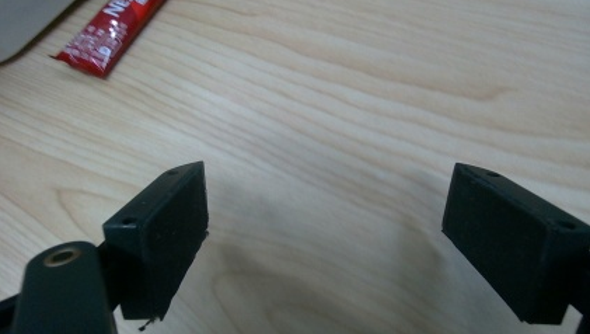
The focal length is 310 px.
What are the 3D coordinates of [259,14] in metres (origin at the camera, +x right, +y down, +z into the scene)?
(-0.020, -0.086, 0.171)

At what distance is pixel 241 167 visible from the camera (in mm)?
126

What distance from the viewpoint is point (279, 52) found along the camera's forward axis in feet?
0.512

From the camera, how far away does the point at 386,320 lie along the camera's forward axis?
0.321 ft

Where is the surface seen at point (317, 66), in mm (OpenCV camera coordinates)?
(11, -50, 150)

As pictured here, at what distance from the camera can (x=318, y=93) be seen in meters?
0.142

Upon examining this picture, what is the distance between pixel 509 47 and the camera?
15.4 centimetres

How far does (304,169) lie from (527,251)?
0.252 ft

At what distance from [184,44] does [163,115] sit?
4.8 centimetres

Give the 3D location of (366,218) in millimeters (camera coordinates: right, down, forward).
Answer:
(27, 19, 114)

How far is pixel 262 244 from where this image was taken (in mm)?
110

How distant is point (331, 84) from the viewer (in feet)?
0.475

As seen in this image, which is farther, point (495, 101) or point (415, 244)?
point (495, 101)

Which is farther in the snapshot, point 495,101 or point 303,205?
point 495,101

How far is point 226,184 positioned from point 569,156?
0.141 meters

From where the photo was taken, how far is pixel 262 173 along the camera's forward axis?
124mm

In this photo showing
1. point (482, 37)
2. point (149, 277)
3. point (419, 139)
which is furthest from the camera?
point (482, 37)

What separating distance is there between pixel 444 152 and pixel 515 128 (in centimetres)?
3.5

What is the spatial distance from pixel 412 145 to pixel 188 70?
4.45 inches

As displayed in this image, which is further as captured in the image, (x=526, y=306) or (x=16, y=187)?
(x=16, y=187)

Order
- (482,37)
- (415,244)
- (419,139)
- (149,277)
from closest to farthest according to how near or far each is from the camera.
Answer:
(149,277), (415,244), (419,139), (482,37)

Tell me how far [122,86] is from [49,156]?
4.5cm

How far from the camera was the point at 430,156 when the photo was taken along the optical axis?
0.125 m
